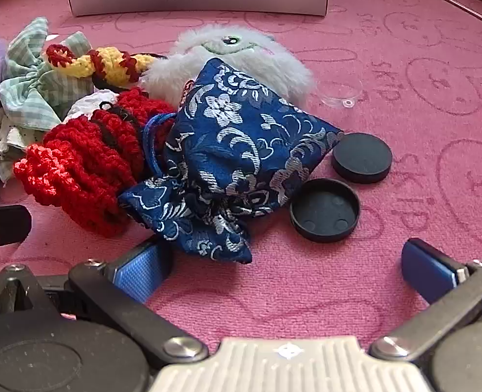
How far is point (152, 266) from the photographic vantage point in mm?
130

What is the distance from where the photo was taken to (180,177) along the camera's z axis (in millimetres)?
153

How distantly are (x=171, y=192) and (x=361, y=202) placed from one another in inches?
3.63

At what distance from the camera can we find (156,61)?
8.06 inches

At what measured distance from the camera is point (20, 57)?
0.675 ft

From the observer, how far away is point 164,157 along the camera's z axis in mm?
160

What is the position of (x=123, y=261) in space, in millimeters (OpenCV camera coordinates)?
(-38, 21, 110)

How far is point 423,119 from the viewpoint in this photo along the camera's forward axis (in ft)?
0.695

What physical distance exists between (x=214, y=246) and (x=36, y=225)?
108 mm

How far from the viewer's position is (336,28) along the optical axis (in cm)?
30.3

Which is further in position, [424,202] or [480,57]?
[480,57]

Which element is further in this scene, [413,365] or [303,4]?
[303,4]

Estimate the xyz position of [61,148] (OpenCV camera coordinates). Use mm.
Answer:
(-78, -18, 141)

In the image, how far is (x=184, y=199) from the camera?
0.150 m

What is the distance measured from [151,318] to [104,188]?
0.090 m

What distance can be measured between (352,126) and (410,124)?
0.127 feet

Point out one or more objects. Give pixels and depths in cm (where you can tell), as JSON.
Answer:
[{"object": "white furry toy", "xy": [235, 58]}, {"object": "blue brocade pouch", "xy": [241, 156], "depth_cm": 15.2}, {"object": "thin rod", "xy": [464, 8], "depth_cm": 34.1}]

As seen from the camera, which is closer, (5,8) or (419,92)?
(419,92)
